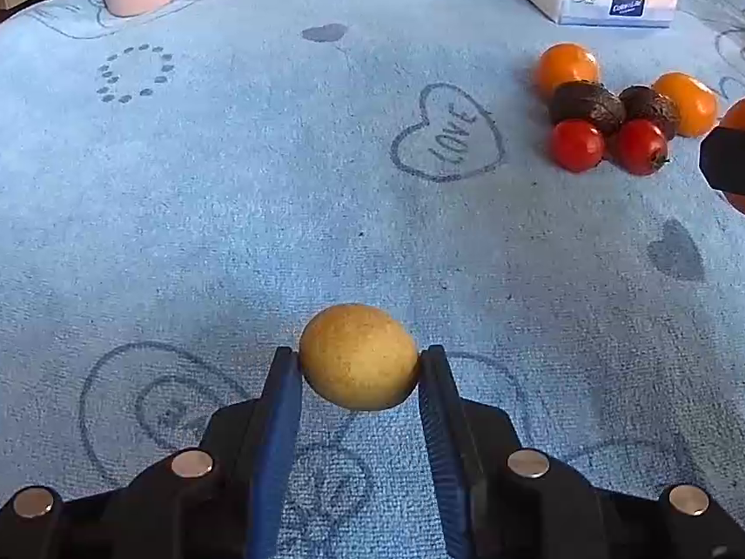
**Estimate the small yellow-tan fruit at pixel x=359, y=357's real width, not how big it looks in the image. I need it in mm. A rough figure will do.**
27

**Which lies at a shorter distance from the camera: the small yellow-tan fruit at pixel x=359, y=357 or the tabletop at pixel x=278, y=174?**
small yellow-tan fruit

